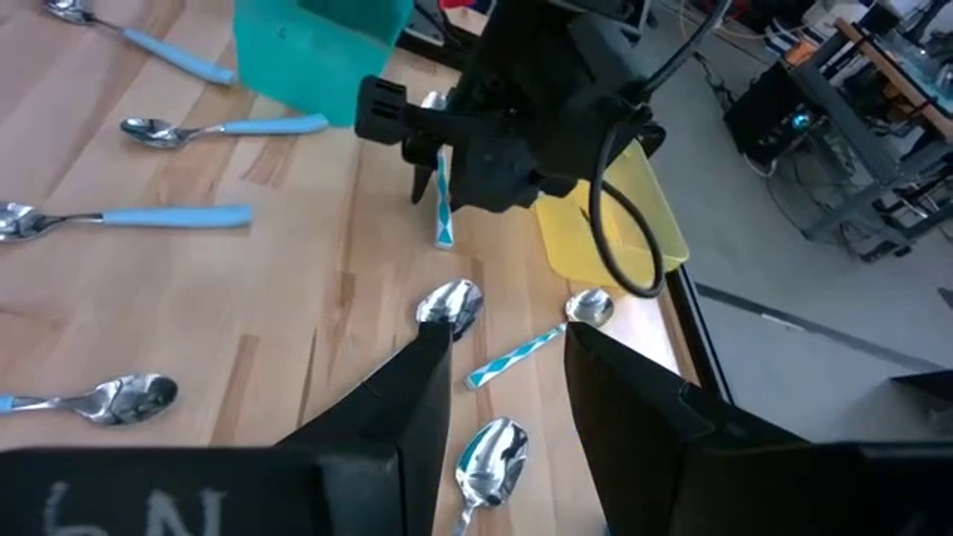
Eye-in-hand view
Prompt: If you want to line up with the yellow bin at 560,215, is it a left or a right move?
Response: Right

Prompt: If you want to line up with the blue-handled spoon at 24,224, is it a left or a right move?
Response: Left

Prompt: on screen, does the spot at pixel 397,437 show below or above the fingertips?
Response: Below

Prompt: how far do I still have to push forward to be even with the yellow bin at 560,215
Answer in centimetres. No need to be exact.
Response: 35 centimetres

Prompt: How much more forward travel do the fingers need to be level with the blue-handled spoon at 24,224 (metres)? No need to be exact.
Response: 0.18 metres

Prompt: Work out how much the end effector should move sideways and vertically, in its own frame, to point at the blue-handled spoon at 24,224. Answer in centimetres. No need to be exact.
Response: Left by 27 centimetres, down by 2 centimetres

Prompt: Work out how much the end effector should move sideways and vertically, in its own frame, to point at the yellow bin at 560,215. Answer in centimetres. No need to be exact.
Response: Right by 7 centimetres, down by 6 centimetres

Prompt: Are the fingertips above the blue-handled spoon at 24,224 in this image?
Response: No

